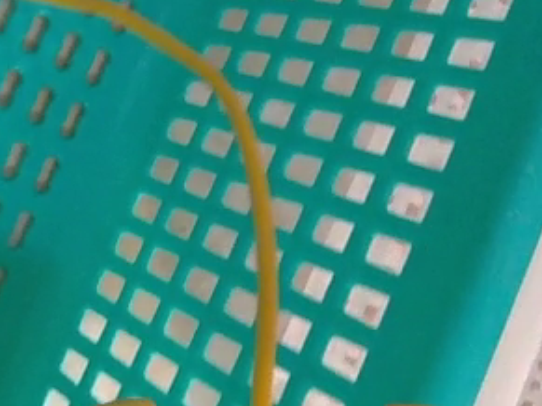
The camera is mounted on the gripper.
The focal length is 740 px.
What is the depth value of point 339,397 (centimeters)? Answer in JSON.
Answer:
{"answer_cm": 13.5}
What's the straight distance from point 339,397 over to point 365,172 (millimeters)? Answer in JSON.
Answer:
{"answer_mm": 44}
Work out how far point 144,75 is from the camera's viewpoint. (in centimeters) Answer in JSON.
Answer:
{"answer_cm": 19.1}
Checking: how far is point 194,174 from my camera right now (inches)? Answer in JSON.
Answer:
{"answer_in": 7.0}
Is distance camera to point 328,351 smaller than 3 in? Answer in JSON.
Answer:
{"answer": false}
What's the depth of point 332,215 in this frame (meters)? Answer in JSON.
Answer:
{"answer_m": 0.148}
